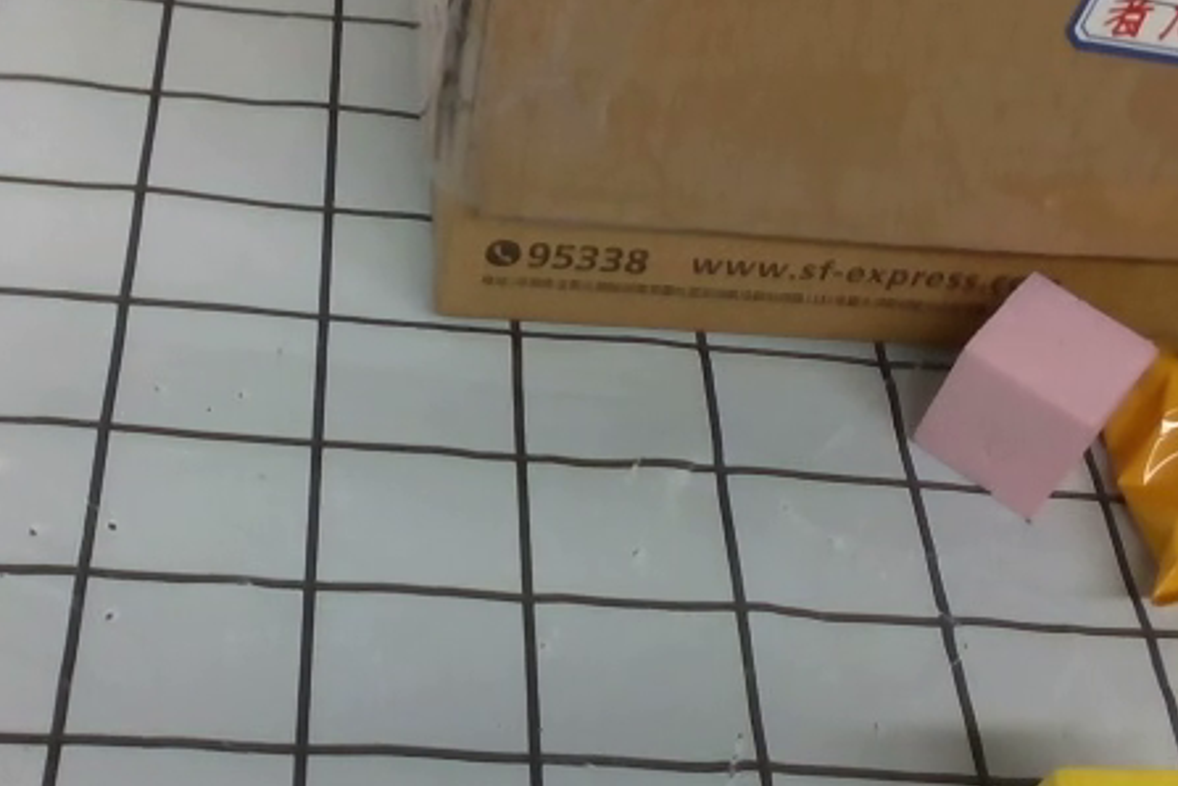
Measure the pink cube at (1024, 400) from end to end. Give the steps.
True size ~ 4.8 cm
Edges: (967, 476), (1093, 309)
Apparent size = sqrt((1093 - 967)**2 + (476 - 309)**2) = 209 px
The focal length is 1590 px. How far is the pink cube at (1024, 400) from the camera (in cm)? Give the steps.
Depth = focal length * true size / apparent size = 1590 * 4.8 / 209 = 36.5 cm
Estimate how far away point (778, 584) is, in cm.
36.6
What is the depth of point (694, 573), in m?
0.36
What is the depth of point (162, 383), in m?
0.38
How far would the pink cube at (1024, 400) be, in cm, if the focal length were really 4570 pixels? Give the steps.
Depth = focal length * true size / apparent size = 4570 * 4.8 / 209 = 105.0 cm
